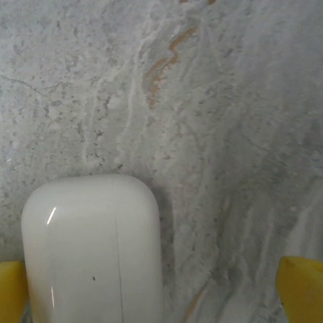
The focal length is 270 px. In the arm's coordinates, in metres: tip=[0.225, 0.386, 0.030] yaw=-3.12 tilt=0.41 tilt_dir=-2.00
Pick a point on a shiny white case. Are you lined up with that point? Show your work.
Shiny white case: at (91, 259)
Where the gripper would land: (152, 271)
Gap right in the picture ≈ -0.020 m
Gap up in the picture ≈ 0.008 m
Picture right, in the arm's axes = (cos(yaw), sin(yaw)) = (cos(-3.12), sin(-3.12)) = (-1.000, -0.022)
Picture up, in the arm's axes = (-sin(yaw), cos(yaw)) = (0.022, -1.000)
Move = gap right · picture right + gap up · picture up = -0.020 · (-1.000, -0.022) + 0.008 · (0.022, -1.000) = (0.020, -0.008) m
Target = tip + move = (0.225, 0.386) + (0.020, -0.008) = (0.245, 0.378) m
Length of the move = √(0.020² + (-0.008)²) = 0.022 m
Lined up (within 0.02 m)? 0.022 ≥ 0.02, so no
